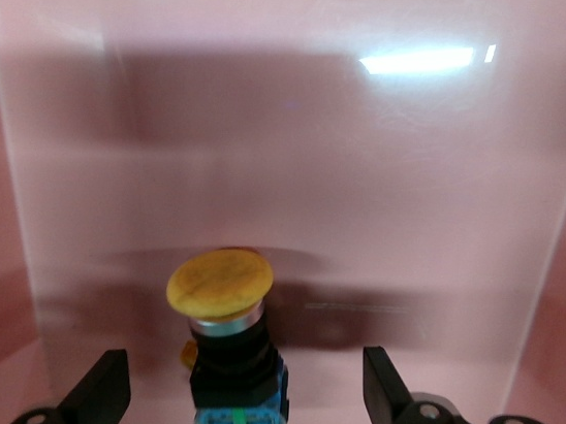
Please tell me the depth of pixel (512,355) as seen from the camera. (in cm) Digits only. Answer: 16.8
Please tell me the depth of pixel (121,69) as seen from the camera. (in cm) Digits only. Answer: 14.0
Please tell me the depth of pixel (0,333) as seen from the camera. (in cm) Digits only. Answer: 16.5
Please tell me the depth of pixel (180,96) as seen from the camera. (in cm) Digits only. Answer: 14.2
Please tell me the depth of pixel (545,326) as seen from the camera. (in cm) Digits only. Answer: 15.4
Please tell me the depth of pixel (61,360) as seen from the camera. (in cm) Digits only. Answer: 18.5
